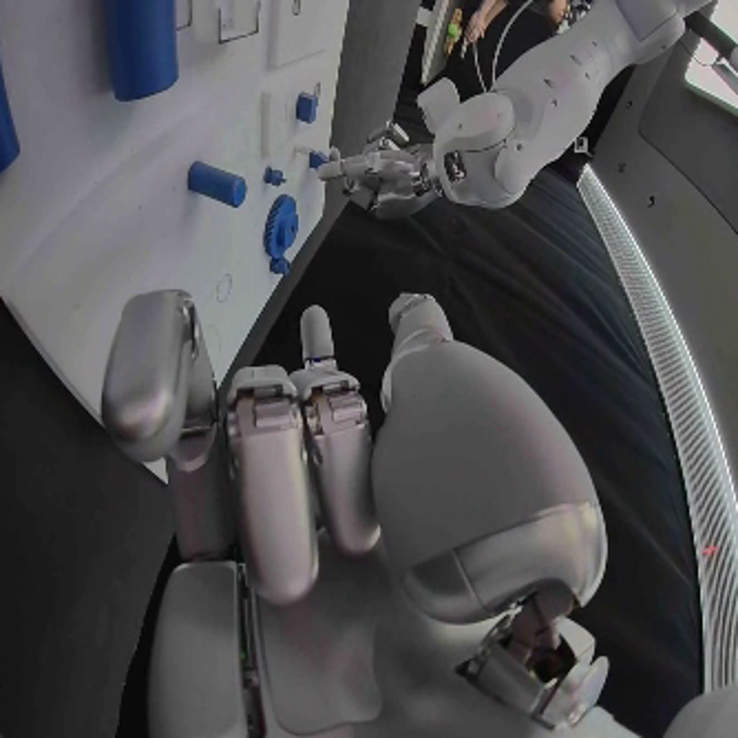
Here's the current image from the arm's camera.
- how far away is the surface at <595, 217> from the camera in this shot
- 198.7 centimetres.
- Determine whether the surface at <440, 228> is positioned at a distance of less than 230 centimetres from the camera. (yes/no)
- Yes.
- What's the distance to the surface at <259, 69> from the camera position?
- 17.3 centimetres.
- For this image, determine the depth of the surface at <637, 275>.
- 138.5 centimetres.
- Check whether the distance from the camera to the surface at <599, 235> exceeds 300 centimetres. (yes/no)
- No.
